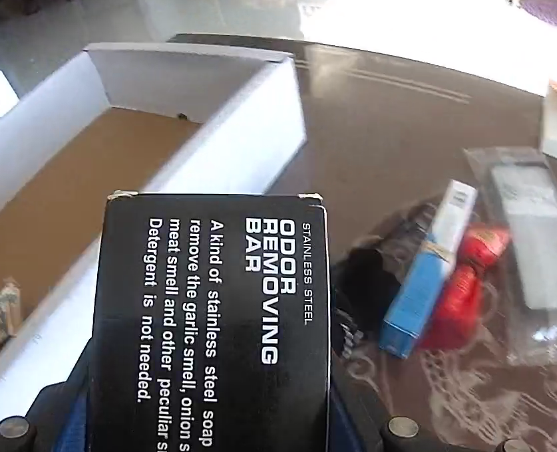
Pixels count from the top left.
<question>Given 0.2 m, is the surface at [142, 243] nearer the camera than that?</question>
<answer>yes</answer>
<question>what depth is the surface at [500, 24] at
A rough figure will do.</question>
<answer>Depth: 1.71 m.</answer>
<question>Seen from the camera, which is farther off, the surface at [377, 144] or the surface at [281, 95]?</question>
<answer>The surface at [377, 144], by depth.</answer>
<question>Depth to the surface at [330, 214], please. A rough figure will do.</question>
<answer>It's roughly 0.36 m from the lens.</answer>
<question>depth of the surface at [68, 103]
A rough figure will do.</question>
<answer>0.48 m or so.</answer>
<question>Depth estimate for the surface at [387, 46], please. A rough figure will do.</question>
<answer>The camera is 1.64 m from the surface at [387, 46].</answer>
